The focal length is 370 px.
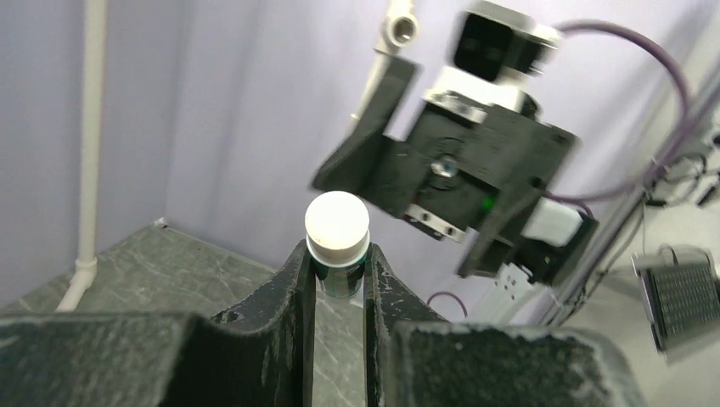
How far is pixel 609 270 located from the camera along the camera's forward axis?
31.81 inches

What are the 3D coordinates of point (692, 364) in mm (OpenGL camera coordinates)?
(953, -453, -1039)

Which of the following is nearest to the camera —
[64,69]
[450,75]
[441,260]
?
[450,75]

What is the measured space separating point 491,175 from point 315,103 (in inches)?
24.94

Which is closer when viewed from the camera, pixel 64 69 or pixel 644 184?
pixel 64 69

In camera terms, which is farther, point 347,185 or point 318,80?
point 318,80

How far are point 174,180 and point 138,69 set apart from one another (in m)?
0.303

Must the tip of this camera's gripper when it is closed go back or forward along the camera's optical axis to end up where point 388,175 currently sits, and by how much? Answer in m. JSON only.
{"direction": "forward", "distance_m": 0.112}

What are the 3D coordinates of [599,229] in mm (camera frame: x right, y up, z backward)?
(517, -51, -781)

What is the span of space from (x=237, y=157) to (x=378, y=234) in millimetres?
390

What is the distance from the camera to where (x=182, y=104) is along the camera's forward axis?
34.03 inches

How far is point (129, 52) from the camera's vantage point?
0.688m

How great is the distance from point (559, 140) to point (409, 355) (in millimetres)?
228

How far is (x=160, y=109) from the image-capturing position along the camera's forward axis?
82.5 cm

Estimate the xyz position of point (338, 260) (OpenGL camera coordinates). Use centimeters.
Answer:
(-0.6, -1.7, -11.1)

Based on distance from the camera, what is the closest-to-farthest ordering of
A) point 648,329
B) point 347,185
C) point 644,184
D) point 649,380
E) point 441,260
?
point 347,185 → point 644,184 → point 441,260 → point 648,329 → point 649,380

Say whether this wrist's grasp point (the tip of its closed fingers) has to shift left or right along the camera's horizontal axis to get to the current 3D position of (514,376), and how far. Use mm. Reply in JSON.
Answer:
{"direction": "right", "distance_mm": 19}

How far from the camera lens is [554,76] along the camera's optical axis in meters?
0.745

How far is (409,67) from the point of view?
251 millimetres

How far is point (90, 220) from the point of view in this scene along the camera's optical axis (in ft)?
2.156

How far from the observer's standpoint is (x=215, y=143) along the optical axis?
886mm

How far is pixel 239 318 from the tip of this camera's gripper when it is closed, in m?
0.076

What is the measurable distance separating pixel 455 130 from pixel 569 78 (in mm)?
637

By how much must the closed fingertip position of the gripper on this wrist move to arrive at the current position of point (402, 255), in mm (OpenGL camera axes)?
(114, -105, -755)

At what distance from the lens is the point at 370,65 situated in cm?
76.3

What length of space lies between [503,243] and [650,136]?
0.750 m

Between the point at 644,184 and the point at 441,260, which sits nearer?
the point at 644,184
